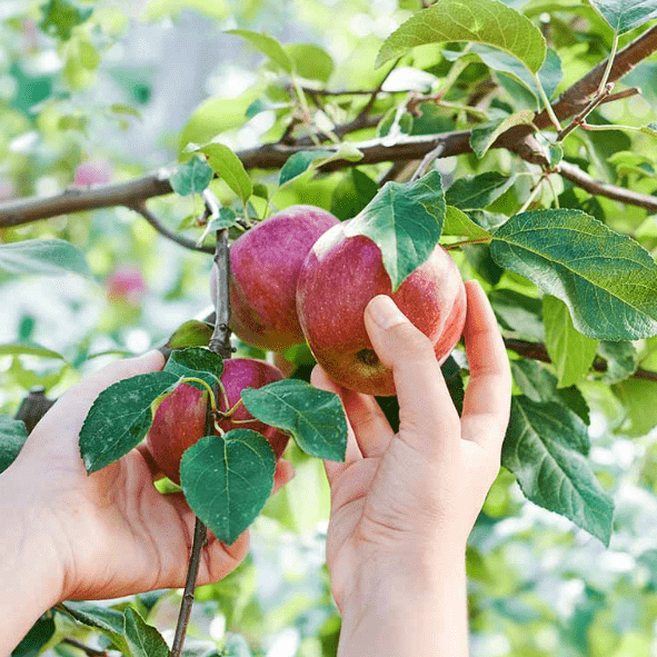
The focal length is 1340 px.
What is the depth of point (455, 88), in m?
0.750
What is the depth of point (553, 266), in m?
0.517
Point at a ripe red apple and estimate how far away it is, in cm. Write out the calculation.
Location: (348, 299)
Opposite edges: (297, 304), (466, 306)
Span in the image = √((466 − 297)² + (306 − 304)²) = 169 px
Real span ≈ 6.6 cm
Depth = focal length × real span / span in the image = 1340 × 6.6 / 169 = 52.3 cm
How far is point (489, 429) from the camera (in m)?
0.554
